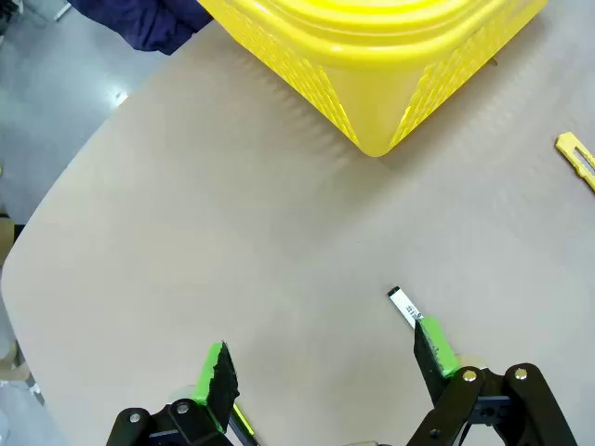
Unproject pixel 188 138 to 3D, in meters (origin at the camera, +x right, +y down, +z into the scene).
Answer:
(-0.097, -0.080, 0.285)

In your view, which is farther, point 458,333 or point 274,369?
point 274,369

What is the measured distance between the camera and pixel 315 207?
25.3cm

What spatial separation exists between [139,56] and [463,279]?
1.857m

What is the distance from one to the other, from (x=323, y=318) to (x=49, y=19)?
10.618 feet

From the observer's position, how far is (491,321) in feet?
0.703

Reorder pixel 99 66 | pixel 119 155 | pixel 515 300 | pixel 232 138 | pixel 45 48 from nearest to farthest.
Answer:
pixel 515 300
pixel 232 138
pixel 119 155
pixel 99 66
pixel 45 48

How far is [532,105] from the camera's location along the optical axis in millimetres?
227

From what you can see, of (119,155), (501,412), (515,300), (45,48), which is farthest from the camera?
(45,48)

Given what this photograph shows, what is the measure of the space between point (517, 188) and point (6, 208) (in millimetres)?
2477

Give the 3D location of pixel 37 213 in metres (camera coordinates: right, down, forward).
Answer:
(-0.313, -0.017, 0.322)

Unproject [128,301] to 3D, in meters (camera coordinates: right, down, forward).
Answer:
(-0.153, 0.067, 0.276)

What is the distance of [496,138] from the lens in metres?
0.231

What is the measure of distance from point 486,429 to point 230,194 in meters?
0.283

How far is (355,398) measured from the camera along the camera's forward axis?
0.743 feet

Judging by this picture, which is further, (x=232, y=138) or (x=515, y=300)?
(x=232, y=138)

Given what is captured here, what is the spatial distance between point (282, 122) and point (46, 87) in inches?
92.24

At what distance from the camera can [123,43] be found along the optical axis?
1.556 meters

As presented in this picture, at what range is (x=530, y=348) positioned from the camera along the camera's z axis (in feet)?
0.667

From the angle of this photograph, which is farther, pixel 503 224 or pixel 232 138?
pixel 232 138

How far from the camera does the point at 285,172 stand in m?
0.262

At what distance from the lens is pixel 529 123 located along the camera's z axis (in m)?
0.227

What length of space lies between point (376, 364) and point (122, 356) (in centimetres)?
22.7
